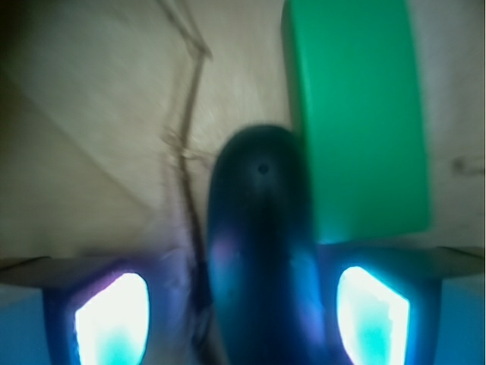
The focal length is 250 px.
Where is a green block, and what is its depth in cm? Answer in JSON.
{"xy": [353, 77], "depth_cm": 5.5}
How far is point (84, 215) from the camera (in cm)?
7.6
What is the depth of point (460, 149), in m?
0.063
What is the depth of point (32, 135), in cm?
7.6
